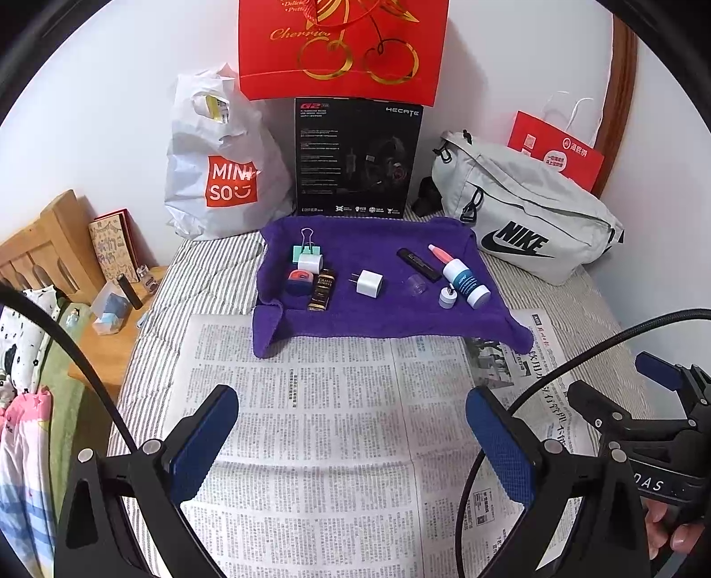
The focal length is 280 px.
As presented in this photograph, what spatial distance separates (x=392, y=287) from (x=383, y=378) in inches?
5.62

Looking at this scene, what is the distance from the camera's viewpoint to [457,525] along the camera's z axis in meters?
0.18

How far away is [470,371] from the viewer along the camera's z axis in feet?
1.02

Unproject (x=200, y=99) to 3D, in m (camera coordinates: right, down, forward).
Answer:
(-0.193, -0.245, 0.246)

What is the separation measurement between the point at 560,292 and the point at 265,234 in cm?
56.0

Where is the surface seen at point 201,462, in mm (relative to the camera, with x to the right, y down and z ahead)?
(-51, 56, 67)

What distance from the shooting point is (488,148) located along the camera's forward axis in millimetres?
394

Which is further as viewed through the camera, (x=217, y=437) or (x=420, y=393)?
(x=420, y=393)

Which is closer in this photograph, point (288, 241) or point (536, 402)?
point (536, 402)

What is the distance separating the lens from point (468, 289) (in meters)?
0.36

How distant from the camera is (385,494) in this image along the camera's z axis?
20.4cm

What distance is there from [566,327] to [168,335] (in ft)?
2.06

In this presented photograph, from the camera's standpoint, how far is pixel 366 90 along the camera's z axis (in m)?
0.34

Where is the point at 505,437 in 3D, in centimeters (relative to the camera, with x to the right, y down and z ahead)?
(5.0, 4.8, 7.1)

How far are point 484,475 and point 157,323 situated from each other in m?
0.46

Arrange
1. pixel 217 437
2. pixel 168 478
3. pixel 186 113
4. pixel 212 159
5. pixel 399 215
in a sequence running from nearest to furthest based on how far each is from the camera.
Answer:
pixel 168 478, pixel 217 437, pixel 186 113, pixel 212 159, pixel 399 215

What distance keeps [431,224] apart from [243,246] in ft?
1.09

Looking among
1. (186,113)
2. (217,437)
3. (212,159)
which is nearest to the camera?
(217,437)

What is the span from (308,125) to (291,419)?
0.42 m

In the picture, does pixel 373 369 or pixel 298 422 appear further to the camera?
pixel 373 369

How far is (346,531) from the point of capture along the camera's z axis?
0.579ft

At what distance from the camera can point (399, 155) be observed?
1.439 ft

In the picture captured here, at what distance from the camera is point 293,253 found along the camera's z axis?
1.353 ft
